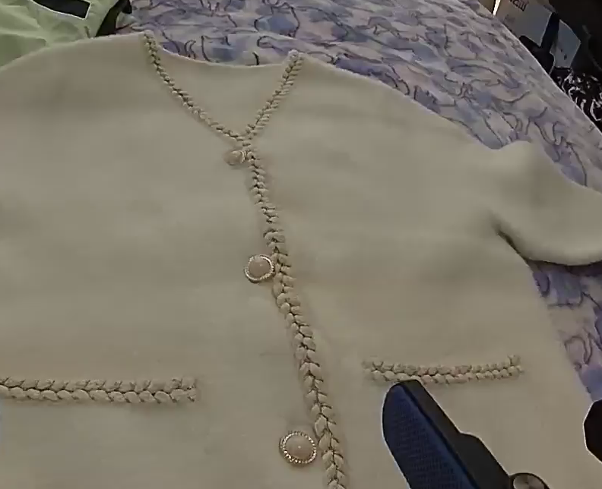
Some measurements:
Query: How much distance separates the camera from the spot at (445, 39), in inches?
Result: About 29.3 in
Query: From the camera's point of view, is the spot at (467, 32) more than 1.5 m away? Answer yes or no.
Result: No
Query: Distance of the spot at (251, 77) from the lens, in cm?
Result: About 52.0 cm
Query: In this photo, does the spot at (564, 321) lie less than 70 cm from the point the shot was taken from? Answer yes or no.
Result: Yes
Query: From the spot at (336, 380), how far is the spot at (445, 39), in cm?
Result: About 67.8 cm
